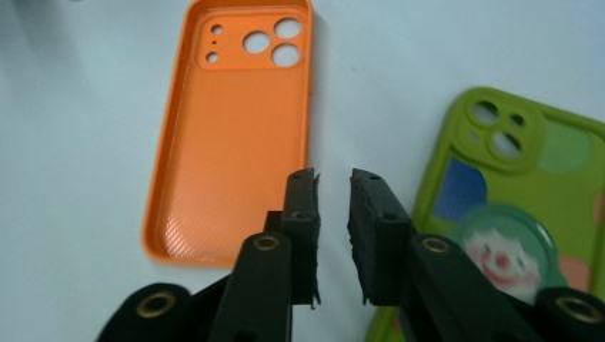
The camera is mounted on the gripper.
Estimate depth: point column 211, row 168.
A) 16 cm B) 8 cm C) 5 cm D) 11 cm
A)
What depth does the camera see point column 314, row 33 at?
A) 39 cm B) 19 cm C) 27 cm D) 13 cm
B)
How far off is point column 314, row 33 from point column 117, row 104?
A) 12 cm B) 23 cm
A)
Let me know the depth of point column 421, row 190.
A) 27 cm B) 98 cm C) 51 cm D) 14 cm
D)
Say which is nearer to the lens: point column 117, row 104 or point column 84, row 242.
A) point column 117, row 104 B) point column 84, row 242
B)
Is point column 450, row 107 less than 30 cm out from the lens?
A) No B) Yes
B)
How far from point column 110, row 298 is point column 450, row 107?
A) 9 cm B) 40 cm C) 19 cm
C)
